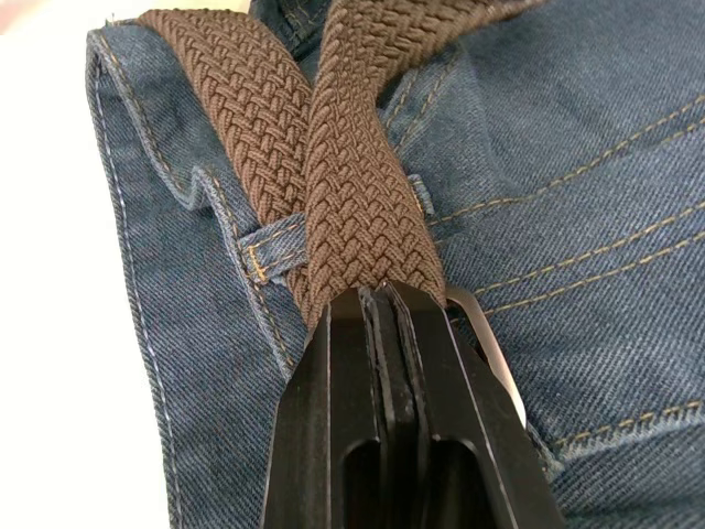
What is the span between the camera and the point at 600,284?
0.325ft

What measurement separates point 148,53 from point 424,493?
148mm

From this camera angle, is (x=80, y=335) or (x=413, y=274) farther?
(x=80, y=335)

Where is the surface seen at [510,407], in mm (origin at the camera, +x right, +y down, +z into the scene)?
(22, 20, 60)

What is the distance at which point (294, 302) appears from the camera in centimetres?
10.8

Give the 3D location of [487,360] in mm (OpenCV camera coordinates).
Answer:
(28, 21, 90)

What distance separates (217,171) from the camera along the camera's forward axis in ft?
0.39

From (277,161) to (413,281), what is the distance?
47mm

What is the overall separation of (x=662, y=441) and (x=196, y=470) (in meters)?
0.10

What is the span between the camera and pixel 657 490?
0.08m

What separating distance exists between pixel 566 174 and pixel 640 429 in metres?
0.07

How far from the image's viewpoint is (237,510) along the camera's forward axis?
9.6 centimetres

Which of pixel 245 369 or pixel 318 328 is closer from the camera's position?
pixel 318 328

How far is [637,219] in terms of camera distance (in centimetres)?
10.2

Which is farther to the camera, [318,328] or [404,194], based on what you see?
[404,194]

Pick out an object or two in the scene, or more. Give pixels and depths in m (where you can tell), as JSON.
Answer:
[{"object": "brown strap", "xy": [353, 187], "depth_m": 0.101}, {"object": "buckle", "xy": [497, 364]}]

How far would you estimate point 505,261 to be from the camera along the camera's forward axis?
0.11 meters

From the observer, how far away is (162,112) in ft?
0.47
